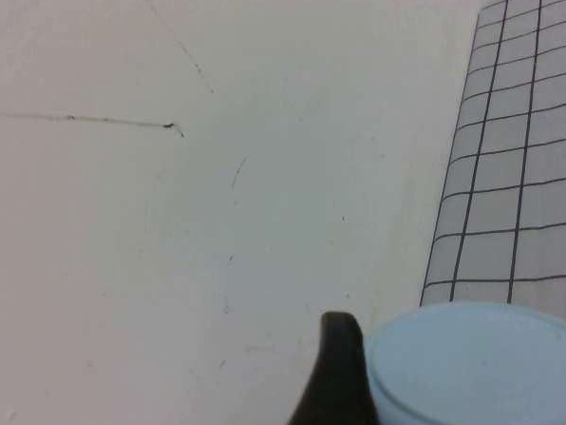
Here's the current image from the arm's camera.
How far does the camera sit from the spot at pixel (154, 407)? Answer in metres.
About 0.239 metres.
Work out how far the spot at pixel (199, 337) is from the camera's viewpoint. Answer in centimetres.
About 26.5 centimetres.
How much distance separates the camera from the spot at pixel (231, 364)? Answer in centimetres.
About 28.0 centimetres.
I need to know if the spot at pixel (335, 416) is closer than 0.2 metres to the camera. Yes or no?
Yes.
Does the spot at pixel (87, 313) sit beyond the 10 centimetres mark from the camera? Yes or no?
Yes.
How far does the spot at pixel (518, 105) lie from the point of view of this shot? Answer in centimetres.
About 59.2 centimetres.
